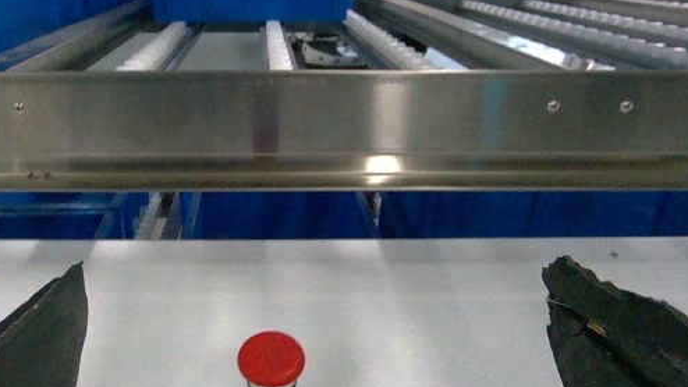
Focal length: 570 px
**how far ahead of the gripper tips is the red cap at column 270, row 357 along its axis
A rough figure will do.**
I'd say 6in.

